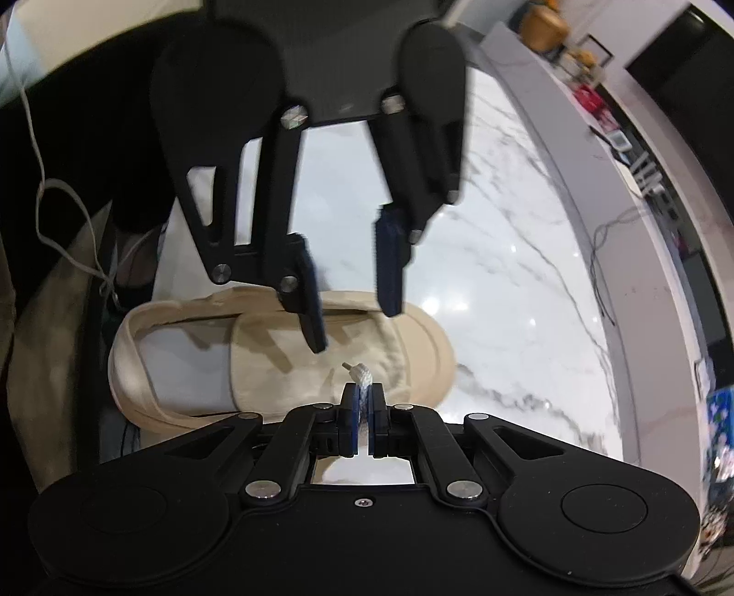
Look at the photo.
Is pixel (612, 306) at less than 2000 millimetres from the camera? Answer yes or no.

Yes

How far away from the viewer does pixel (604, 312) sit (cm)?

117

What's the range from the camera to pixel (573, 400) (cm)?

36

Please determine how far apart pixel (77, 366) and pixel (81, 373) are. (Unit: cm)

2

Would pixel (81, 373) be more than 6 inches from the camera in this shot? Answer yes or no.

Yes

